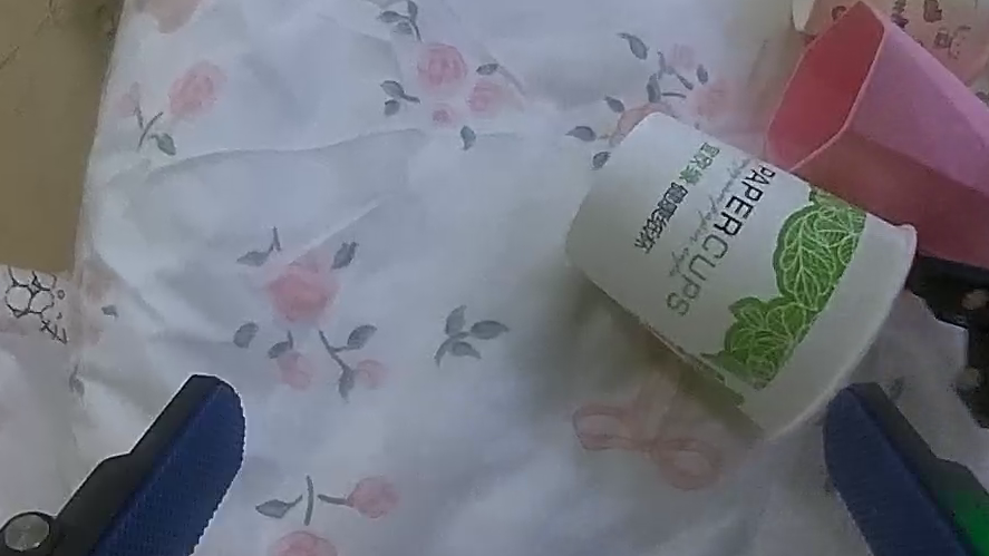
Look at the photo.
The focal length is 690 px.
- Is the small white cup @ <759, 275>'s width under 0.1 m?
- Yes
